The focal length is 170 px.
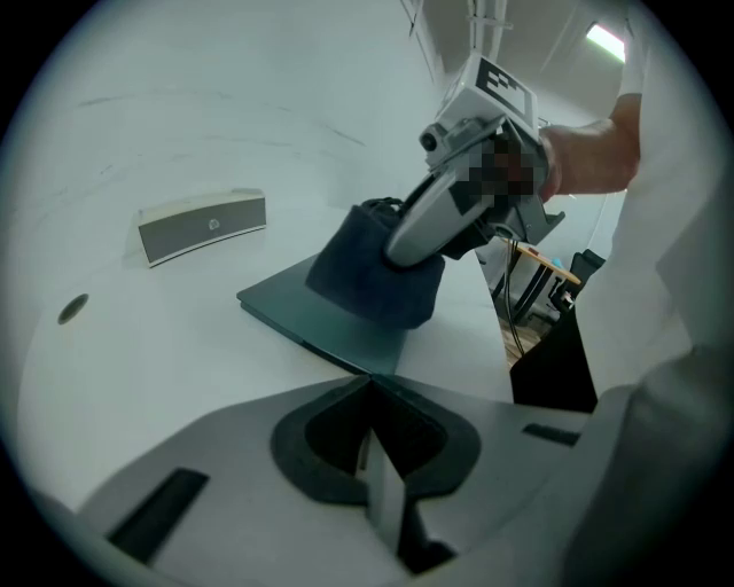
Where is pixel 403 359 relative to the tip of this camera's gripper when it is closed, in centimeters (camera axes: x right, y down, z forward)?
(1.9, -0.2, 1.8)

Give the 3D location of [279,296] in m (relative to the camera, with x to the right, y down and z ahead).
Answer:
(-0.083, 0.003, 0.150)

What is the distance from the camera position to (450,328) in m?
0.164

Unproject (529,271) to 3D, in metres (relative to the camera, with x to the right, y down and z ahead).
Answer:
(2.038, -0.274, 1.721)

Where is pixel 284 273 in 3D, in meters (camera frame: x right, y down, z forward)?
(-0.093, -0.021, 0.181)

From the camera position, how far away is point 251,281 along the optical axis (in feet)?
0.584

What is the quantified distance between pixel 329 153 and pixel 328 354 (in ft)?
2.280

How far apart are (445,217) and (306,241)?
0.857 ft

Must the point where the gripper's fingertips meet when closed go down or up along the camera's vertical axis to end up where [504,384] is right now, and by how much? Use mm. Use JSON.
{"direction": "down", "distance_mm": 24}

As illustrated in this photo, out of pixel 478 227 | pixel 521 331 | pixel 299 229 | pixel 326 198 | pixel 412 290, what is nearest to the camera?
pixel 412 290

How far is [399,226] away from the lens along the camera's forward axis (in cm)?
10.3

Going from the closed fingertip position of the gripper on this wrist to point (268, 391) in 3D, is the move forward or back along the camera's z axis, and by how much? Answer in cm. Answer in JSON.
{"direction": "back", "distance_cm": 2.0}

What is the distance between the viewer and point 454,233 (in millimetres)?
96

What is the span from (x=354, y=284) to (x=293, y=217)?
0.421 metres

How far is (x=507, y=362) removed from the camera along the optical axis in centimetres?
13.2

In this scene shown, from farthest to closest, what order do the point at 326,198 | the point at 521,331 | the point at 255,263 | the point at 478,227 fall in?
the point at 521,331
the point at 326,198
the point at 255,263
the point at 478,227

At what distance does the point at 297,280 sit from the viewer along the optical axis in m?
0.176

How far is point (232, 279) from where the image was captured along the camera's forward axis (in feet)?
0.569

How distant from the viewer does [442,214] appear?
0.091 meters

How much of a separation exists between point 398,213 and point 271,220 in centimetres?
37.7

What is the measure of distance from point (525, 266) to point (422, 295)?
255.5 centimetres

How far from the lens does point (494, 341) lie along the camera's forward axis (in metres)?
0.156

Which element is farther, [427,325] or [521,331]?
[521,331]

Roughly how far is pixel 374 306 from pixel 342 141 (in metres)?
0.745

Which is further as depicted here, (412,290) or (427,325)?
(427,325)

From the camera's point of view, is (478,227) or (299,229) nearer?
(478,227)

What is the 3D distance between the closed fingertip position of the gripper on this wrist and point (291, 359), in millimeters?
63
